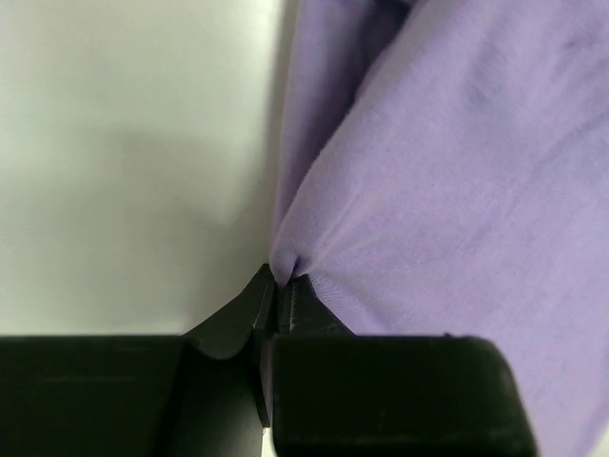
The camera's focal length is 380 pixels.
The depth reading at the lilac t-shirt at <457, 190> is 154 mm.
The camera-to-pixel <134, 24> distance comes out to 99 mm.
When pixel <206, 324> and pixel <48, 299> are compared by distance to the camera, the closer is pixel <206, 324>.
